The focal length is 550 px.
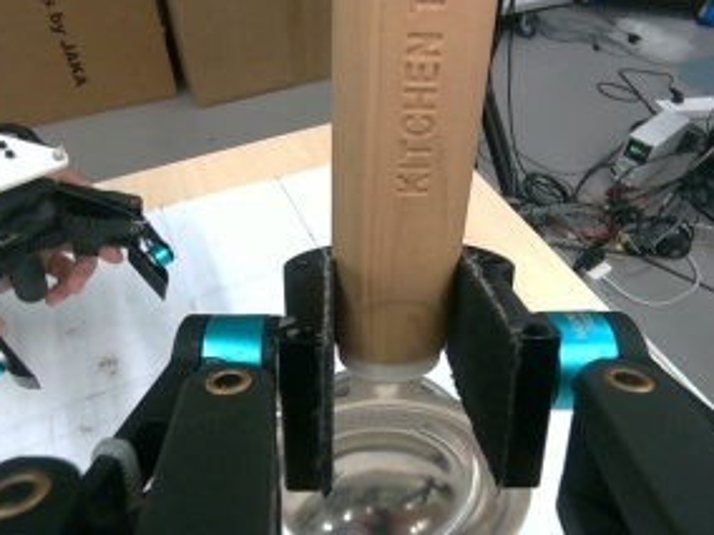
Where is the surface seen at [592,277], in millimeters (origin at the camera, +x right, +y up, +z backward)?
(580, -25, -1371)

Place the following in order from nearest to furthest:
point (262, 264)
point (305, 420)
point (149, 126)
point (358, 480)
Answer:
point (305, 420) < point (358, 480) < point (262, 264) < point (149, 126)

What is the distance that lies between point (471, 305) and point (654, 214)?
1614 mm

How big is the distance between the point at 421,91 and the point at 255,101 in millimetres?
1923

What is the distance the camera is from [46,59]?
5.398 feet

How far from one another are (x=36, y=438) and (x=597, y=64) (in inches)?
88.94

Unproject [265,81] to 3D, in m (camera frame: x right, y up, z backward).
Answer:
(-0.319, 0.643, -1.883)

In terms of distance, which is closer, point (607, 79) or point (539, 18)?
point (607, 79)

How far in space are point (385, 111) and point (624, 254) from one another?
1.510 meters

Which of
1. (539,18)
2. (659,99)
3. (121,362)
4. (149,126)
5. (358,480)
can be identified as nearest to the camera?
(358,480)

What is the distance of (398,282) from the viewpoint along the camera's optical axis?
9.4 cm

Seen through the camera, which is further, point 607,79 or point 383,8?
point 607,79

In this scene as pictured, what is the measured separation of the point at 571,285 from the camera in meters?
0.514

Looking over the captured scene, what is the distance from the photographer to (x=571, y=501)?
0.071 metres

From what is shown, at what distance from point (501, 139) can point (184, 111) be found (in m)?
1.051

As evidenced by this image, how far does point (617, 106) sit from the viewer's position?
1.906 m

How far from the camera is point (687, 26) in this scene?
2327mm

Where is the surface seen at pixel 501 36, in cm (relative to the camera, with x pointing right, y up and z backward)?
(59.0, 94.8, -226.6)

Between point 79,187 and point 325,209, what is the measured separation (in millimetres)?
256

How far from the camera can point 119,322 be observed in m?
0.459

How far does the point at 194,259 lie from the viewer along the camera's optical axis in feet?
1.671

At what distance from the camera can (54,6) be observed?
155.9cm
